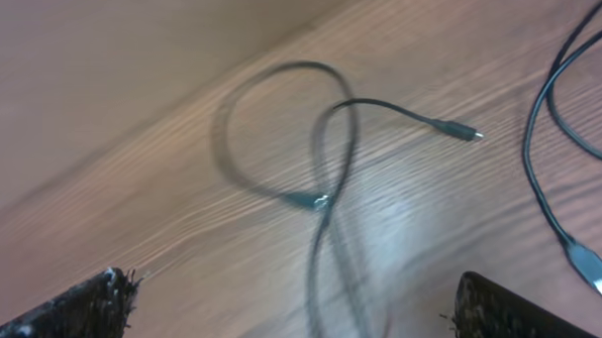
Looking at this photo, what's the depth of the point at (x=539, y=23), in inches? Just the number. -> 11.5
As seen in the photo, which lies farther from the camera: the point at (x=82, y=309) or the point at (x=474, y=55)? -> point at (x=474, y=55)
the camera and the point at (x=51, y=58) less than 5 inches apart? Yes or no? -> No
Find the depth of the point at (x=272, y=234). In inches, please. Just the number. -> 12.5
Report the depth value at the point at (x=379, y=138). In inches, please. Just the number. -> 12.2
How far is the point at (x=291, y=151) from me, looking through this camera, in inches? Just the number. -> 13.2
